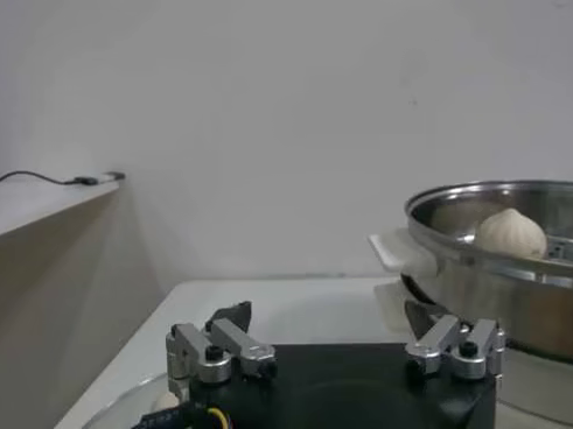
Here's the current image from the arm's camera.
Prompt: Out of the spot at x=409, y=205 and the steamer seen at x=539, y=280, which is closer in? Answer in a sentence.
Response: Weighing the spot at x=409, y=205 against the steamer seen at x=539, y=280 for camera distance, the nearer is the steamer seen at x=539, y=280.

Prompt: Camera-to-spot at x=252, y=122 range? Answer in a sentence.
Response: The spot at x=252, y=122 sits 68.7 cm from the camera.

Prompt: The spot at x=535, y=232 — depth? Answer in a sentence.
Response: Judging by eye, the spot at x=535, y=232 is 41.3 cm from the camera.

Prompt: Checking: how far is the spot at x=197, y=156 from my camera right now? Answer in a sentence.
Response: The camera depth at the spot at x=197, y=156 is 71.5 cm.

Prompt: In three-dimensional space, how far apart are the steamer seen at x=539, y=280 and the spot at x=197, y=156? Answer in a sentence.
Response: distance from the steamer seen at x=539, y=280 to the spot at x=197, y=156 is roughly 59.5 cm

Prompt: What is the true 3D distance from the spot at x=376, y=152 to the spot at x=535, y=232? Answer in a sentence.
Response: The spot at x=376, y=152 and the spot at x=535, y=232 are 31.6 cm apart.

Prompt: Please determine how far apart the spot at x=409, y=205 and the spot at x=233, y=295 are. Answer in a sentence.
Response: The Euclidean distance from the spot at x=409, y=205 to the spot at x=233, y=295 measures 40.5 cm.

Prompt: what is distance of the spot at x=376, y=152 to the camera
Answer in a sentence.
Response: The spot at x=376, y=152 lies at roughly 67.4 cm from the camera.

